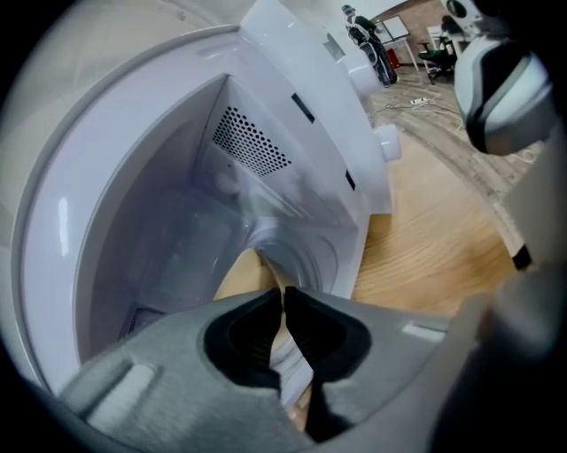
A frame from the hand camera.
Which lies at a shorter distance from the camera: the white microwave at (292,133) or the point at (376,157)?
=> the white microwave at (292,133)
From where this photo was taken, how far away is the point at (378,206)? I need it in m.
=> 0.148m
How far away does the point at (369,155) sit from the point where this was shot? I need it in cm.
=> 9.5cm
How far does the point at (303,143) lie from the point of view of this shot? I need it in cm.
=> 7.8cm
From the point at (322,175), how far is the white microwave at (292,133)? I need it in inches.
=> 1.5in
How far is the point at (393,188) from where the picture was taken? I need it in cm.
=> 17.3cm
